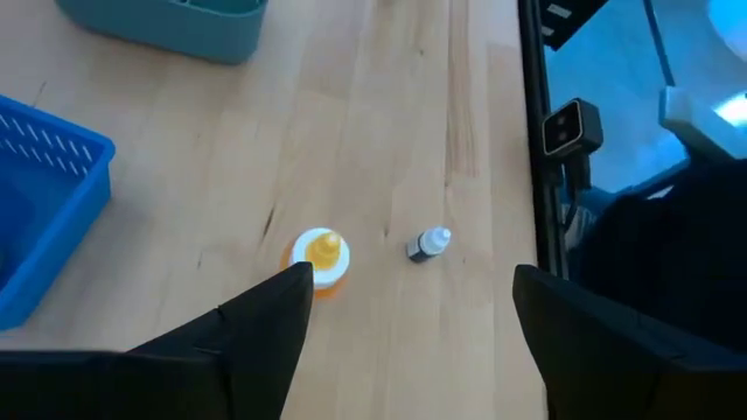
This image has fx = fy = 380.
Teleop check — nudging the hand 6 cm forward, would it still be short of the blue tray at pixel [55, 155]? Write 1 for yes and 0 for no.
Answer:
1
Tell me how much farther the gripper must advance to line up with the tiny white-capped dropper bottle at pixel [426, 246].
Answer:
14.8 cm ahead.
How should I move — left/right, up/down — so the gripper aims at the blue tray at pixel [55, 155]?
Answer:
Needs 19.8 cm left and 1.3 cm up to point at the blue tray at pixel [55, 155].
How far is the tiny white-capped dropper bottle at pixel [426, 246] displaced sideways from the gripper fingers?
Answer:
Around 2.4 cm right.
